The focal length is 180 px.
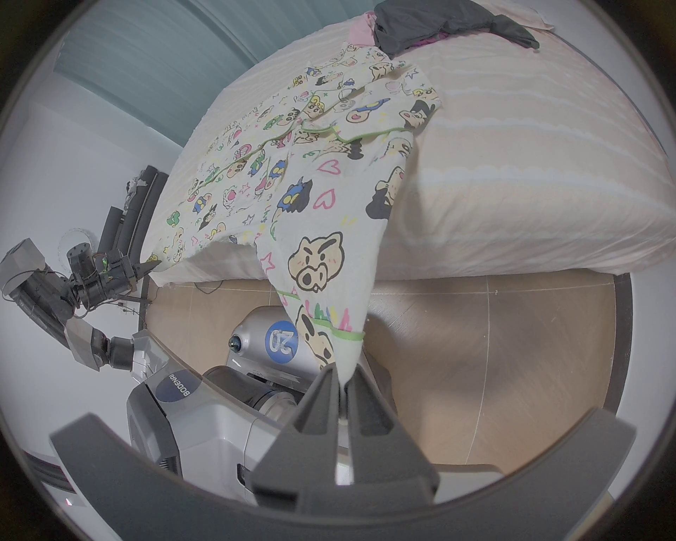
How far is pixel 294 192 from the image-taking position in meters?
0.161

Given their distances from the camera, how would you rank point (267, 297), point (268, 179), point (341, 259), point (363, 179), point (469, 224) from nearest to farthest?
point (341, 259) < point (363, 179) < point (469, 224) < point (268, 179) < point (267, 297)

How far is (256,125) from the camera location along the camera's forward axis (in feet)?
1.061

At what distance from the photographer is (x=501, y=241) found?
0.163m

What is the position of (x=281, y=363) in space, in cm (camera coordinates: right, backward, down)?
(-12.0, -35.9, 20.1)

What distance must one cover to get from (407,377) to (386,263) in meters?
0.423

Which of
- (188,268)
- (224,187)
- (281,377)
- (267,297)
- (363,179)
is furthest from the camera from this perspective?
(267,297)

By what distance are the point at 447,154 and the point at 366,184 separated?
0.115 meters

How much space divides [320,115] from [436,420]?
79.1 centimetres

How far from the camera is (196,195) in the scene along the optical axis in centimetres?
34.4

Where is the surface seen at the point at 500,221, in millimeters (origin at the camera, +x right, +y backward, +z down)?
(166, -142, -50)

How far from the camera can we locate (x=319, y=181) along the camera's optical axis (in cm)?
14.2

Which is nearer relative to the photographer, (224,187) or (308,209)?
(308,209)

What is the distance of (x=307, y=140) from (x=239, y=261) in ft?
0.827

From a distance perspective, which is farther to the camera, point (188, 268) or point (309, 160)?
point (188, 268)

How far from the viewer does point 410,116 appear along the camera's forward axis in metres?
0.155

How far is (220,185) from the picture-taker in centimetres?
30.4

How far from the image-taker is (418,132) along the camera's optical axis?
164 mm

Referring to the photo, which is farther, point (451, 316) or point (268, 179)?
point (451, 316)

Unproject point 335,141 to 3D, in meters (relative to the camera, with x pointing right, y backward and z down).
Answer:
(-0.002, -0.177, -0.144)

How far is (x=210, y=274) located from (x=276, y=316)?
9.06 inches

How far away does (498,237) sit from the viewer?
0.521ft

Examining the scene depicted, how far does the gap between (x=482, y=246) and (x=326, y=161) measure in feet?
0.643
